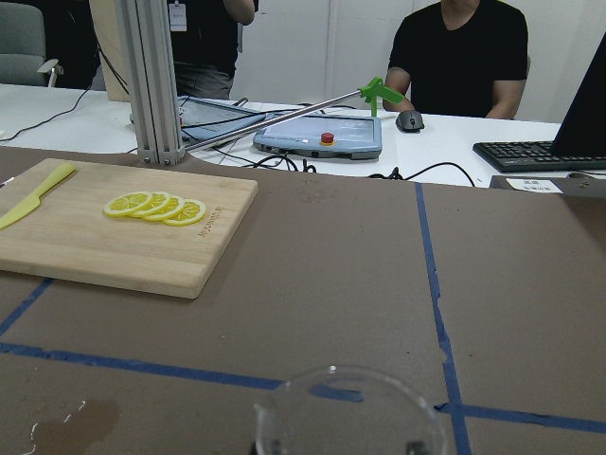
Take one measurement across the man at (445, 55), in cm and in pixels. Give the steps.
Physical size: about 46.4 cm
Edges: (392, 52), (527, 61)
Size in the image = sqrt((527 - 392)^2 + (61 - 52)^2) = 135 px
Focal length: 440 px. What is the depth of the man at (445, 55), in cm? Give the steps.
Distance from the camera = focal length * physical size / size in the image = 440 * 46.4 / 135 = 151.2 cm
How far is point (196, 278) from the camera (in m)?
0.44
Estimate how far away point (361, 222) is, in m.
0.57
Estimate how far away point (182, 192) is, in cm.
58.2
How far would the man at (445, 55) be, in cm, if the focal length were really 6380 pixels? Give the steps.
Distance from the camera = focal length * physical size / size in the image = 6380 * 46.4 / 135 = 2192.8 cm
